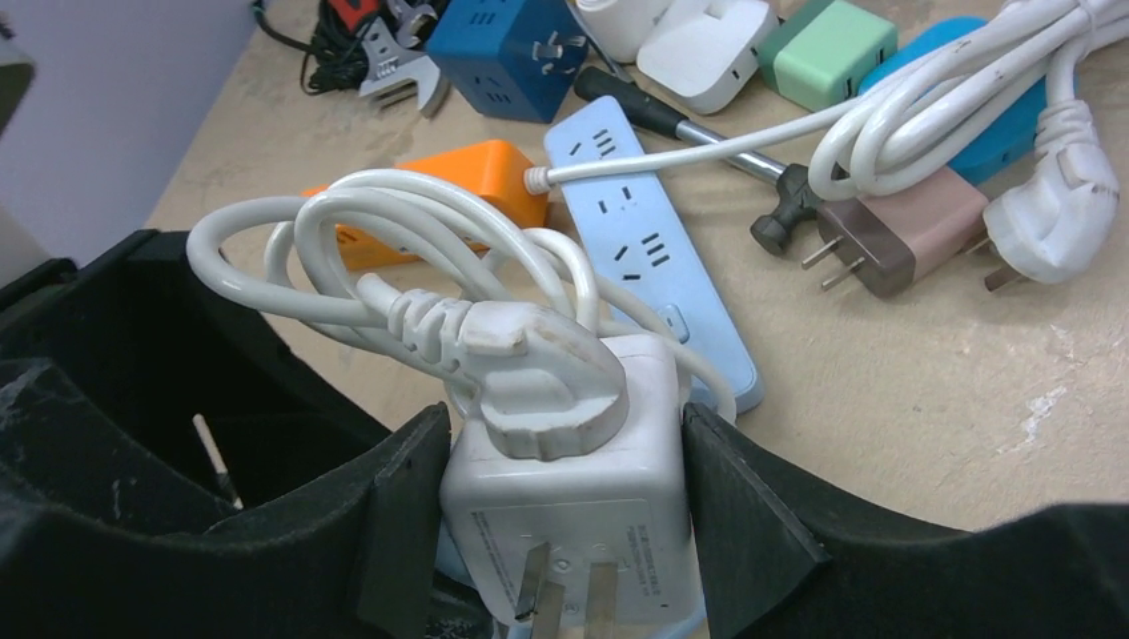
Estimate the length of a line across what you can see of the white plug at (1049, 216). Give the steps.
Real size ~ 4.7 cm
Opposite edges: (1017, 272), (1096, 136)
Size in the image = sqrt((1096 - 1017)**2 + (272 - 136)**2) = 157 px
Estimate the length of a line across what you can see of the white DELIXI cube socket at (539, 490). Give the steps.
Real size ~ 5.3 cm
Opposite edges: (441, 501), (683, 475)
Size in the image = sqrt((683 - 441)**2 + (501 - 475)**2) = 243 px
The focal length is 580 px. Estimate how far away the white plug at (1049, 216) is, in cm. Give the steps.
Depth = focal length * real size / size in the image = 580 * 4.7 / 157 = 17.4 cm
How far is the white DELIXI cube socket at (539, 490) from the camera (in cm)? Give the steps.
Depth = focal length * real size / size in the image = 580 * 5.3 / 243 = 12.7 cm
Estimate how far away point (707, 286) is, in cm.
23.4
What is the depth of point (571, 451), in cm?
12.4
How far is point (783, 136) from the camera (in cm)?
23.8
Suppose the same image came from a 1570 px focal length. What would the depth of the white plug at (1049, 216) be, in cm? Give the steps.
Depth = focal length * real size / size in the image = 1570 * 4.7 / 157 = 47.0 cm
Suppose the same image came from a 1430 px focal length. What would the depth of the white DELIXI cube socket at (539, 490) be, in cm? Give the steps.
Depth = focal length * real size / size in the image = 1430 * 5.3 / 243 = 31.2 cm
